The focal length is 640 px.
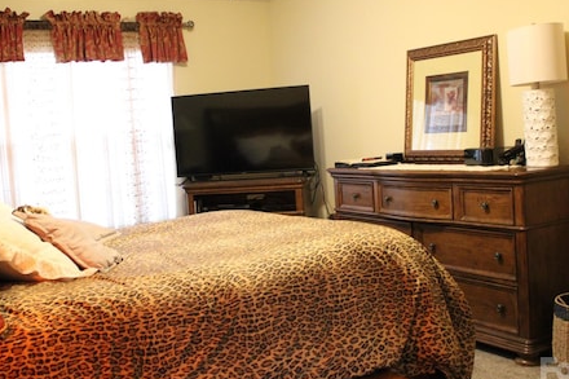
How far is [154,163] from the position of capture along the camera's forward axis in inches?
209

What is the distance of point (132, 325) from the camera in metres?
1.81

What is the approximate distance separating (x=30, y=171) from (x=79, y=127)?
50cm

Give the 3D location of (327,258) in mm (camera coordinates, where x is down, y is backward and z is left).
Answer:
(231, -2207, -146)

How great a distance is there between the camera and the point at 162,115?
210 inches

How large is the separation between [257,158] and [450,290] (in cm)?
289

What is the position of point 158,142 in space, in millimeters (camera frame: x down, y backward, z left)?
(-389, -5326, 1053)

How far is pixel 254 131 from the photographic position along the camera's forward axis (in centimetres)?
517

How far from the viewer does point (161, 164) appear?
5.33m

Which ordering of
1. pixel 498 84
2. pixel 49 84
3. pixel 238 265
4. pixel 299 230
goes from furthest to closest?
1. pixel 49 84
2. pixel 498 84
3. pixel 299 230
4. pixel 238 265

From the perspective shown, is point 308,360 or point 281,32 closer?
point 308,360

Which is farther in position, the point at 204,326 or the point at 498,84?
the point at 498,84

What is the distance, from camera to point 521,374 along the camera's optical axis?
311 cm

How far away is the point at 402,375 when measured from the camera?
2257 millimetres

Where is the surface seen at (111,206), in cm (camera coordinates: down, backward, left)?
(13, -512, 138)

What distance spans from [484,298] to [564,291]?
1.32ft

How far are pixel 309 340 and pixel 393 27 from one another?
2.96 metres

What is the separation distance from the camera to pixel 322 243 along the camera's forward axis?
2309 mm

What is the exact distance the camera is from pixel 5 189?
4.68 meters

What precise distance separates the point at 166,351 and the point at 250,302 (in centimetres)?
30

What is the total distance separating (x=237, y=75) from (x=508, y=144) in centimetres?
266

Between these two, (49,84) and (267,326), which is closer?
(267,326)

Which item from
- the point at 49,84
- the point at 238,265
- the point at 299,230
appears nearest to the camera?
the point at 238,265
